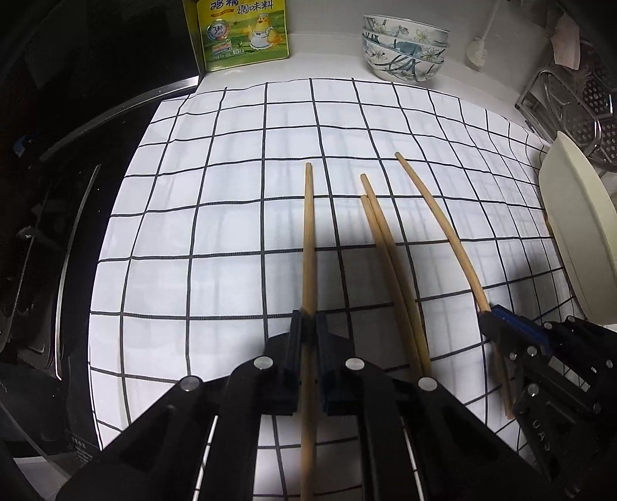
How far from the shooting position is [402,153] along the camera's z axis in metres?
0.183

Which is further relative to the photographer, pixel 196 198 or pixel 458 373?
pixel 196 198

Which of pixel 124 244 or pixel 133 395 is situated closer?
pixel 133 395

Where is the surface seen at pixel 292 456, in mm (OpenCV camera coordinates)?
(-9, 113, 99)

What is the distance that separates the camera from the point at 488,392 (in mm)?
111

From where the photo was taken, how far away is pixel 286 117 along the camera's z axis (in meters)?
0.190

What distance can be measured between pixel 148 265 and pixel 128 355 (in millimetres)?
62

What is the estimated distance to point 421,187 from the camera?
17.0cm

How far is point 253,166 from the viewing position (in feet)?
0.556

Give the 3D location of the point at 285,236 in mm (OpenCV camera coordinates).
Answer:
(-14, -14, 149)

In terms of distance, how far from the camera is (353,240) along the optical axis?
0.150 m

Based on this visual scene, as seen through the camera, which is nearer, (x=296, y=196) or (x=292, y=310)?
(x=292, y=310)

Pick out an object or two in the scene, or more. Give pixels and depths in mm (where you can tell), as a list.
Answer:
- yellow seasoning pouch (239, 34)
- dark stove (57, 192)
- metal rack (571, 103)
- white checked cloth (231, 192): 159 mm

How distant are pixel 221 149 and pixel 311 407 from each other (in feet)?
0.656

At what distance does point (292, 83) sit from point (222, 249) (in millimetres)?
194

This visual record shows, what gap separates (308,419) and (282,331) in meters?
0.054

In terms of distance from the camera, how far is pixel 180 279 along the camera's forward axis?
133mm

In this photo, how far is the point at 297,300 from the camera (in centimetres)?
13.5
